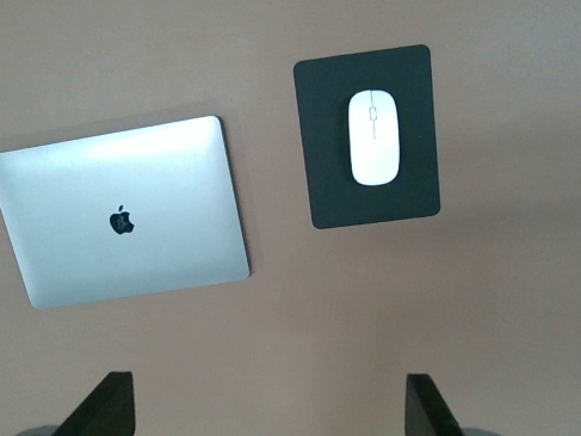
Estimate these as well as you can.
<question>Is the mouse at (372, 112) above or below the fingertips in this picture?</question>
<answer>above</answer>
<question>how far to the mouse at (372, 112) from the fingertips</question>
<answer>43 cm</answer>
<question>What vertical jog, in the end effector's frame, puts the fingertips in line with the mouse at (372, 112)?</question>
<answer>up by 16 cm</answer>
